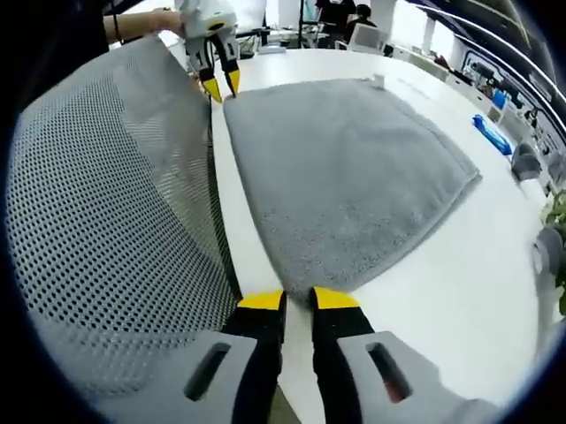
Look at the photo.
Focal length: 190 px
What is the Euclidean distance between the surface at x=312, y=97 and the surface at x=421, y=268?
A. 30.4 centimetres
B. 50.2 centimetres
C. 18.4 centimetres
A
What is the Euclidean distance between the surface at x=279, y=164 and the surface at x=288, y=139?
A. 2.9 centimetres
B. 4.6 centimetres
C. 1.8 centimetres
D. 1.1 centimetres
B
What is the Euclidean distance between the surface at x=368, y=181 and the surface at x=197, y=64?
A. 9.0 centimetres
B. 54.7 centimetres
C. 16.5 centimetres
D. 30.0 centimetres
D
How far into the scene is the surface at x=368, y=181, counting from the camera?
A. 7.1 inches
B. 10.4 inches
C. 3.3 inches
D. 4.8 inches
A
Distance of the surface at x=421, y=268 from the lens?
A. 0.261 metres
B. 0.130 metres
B
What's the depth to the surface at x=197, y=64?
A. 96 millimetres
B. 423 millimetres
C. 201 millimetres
C
